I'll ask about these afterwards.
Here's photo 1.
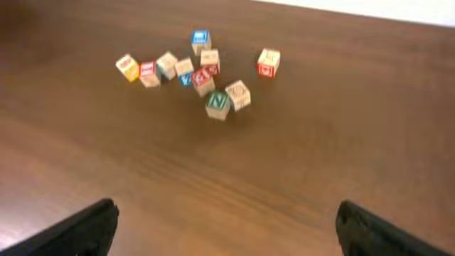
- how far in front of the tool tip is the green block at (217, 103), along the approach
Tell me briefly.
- The green block at (217, 103) is 27.3 centimeters ahead.
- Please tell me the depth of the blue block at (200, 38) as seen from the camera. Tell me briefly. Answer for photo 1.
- Around 43.2 centimeters.
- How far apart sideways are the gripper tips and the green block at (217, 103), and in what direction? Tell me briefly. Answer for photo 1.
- Roughly 1.4 centimeters to the left.
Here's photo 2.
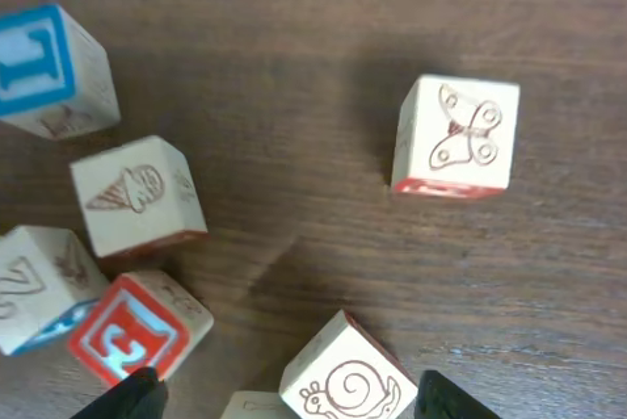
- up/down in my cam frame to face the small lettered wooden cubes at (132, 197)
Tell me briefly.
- Up, in its own frame.
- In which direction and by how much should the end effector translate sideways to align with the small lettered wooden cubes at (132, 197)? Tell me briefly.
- For the small lettered wooden cubes at (132, 197): 4.7 centimeters to the left.
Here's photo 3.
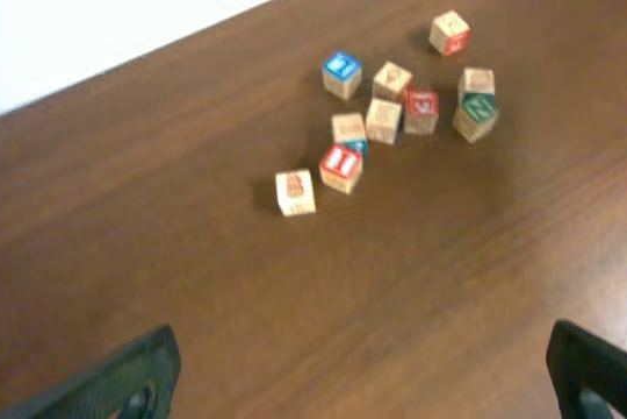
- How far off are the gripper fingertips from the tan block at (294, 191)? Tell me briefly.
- Looks like 25.5 centimeters.
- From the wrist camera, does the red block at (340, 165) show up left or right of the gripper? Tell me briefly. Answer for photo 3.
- Left, as far as I can tell.
